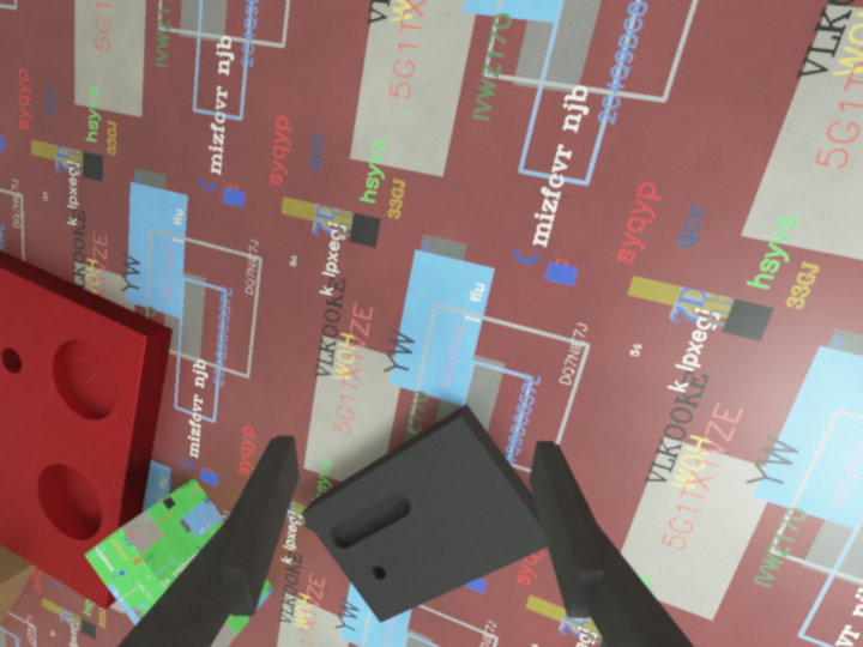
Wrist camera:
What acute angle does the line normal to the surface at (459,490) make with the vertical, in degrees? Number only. 0
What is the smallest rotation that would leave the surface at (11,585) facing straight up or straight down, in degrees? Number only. 89
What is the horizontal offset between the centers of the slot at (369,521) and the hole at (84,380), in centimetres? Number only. 18
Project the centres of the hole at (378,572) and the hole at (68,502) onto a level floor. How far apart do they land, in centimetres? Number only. 20
